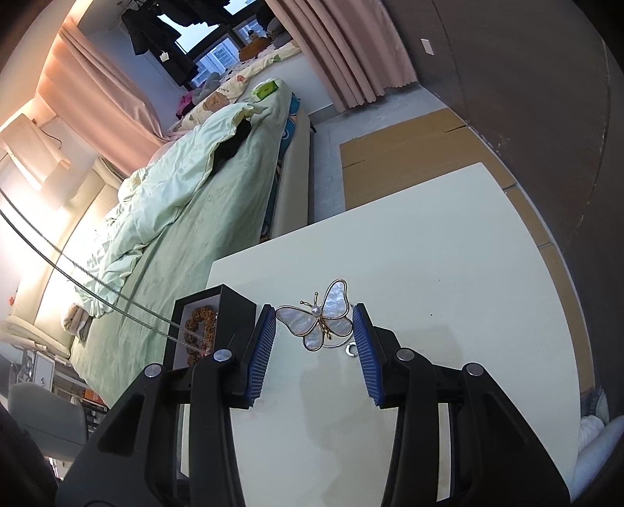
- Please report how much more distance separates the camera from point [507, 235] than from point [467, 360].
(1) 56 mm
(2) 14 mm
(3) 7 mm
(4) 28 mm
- (4) 28 mm
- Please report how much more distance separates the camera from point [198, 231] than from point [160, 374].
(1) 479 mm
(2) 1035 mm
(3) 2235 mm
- (1) 479 mm
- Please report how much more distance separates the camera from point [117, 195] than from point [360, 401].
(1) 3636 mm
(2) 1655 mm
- (2) 1655 mm
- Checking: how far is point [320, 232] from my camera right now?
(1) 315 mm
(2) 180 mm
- (1) 315 mm
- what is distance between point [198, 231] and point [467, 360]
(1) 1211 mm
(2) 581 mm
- (2) 581 mm
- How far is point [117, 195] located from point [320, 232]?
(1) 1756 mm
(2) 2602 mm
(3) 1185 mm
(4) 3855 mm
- (2) 2602 mm
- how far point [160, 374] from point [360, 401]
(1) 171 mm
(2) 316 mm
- (1) 171 mm
